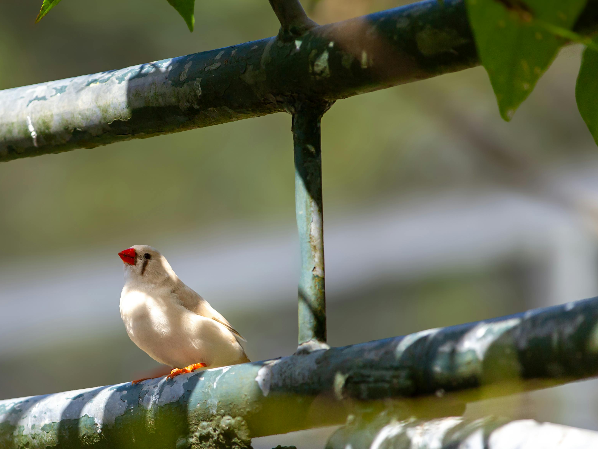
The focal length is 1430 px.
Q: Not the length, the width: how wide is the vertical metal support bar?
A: Approx. 1.7 centimetres
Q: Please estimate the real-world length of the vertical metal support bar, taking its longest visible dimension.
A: Approx. 15.9 centimetres
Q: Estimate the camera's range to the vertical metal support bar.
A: Approx. 92.7 centimetres
